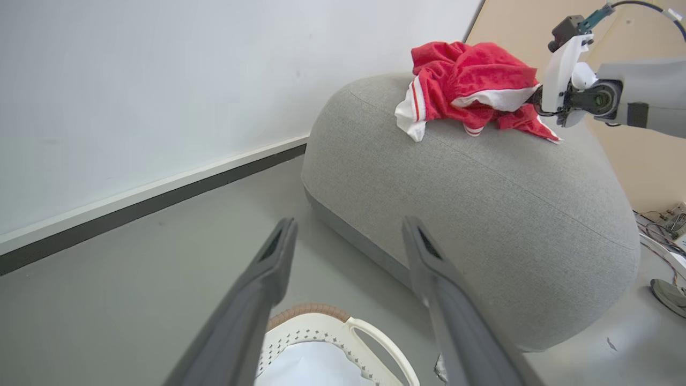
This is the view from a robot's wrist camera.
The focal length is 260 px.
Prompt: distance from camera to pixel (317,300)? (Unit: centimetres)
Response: 49

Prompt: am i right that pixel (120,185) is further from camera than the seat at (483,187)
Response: Yes

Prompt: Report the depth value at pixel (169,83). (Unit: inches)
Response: 17

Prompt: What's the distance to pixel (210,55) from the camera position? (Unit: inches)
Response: 18

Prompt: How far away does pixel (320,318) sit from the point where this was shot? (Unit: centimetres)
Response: 33

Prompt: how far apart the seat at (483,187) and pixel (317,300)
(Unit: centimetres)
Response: 34

